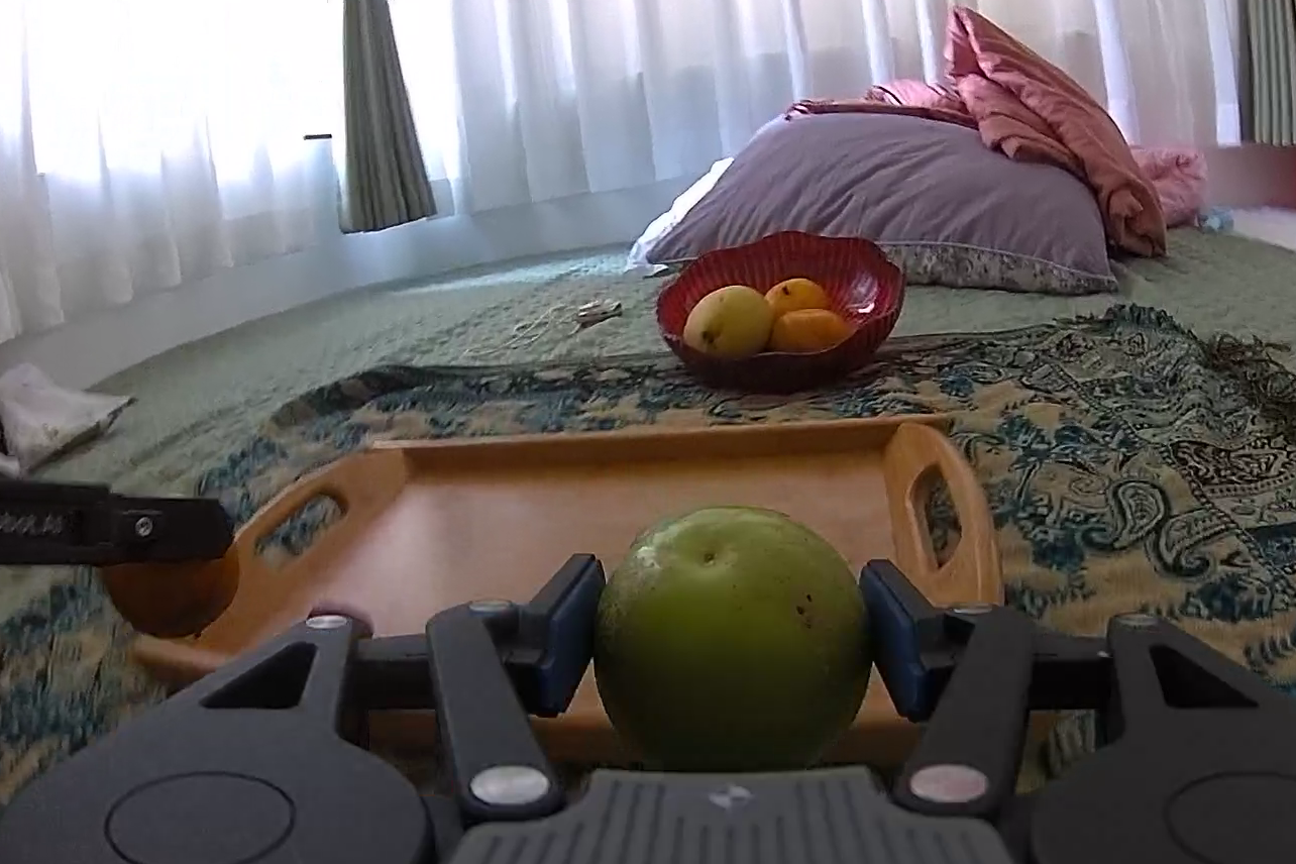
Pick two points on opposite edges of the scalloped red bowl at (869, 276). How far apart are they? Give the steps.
Physical size ≈ 21.0 cm
Edge pixels: (669, 346), (904, 279)
Size in pixels = sqrt((904 - 669)^2 + (346 - 279)^2) = 244 px
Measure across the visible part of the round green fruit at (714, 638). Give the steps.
Physical size ≈ 4.2 cm
Edge pixels: (596, 638), (868, 638)
Size in pixels = 868 - 596 = 272 px
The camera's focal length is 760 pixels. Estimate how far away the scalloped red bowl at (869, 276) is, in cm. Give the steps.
Depth = focal length * physical size / size in pixels = 760 * 21.0 / 244 = 65.4 cm
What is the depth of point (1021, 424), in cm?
44.5
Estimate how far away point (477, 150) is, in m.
1.77
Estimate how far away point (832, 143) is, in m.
1.08
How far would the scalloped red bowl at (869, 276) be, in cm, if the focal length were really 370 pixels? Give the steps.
Depth = focal length * physical size / size in pixels = 370 * 21.0 / 244 = 31.8 cm
